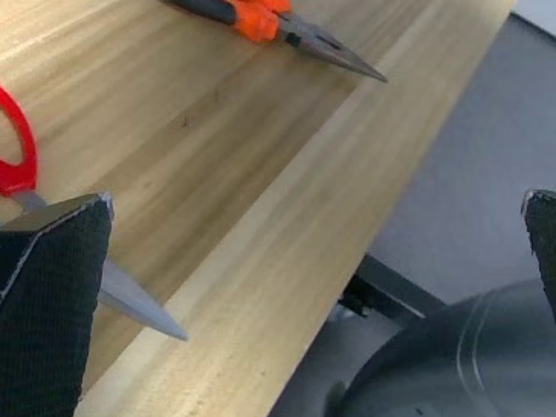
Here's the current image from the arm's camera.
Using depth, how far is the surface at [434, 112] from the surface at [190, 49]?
about 152 millimetres
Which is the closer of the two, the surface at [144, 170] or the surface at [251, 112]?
the surface at [144, 170]
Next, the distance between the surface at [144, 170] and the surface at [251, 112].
about 72 millimetres
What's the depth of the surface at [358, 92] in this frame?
about 356 millimetres
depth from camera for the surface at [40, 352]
about 75 millimetres
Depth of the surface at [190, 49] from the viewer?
about 332 millimetres
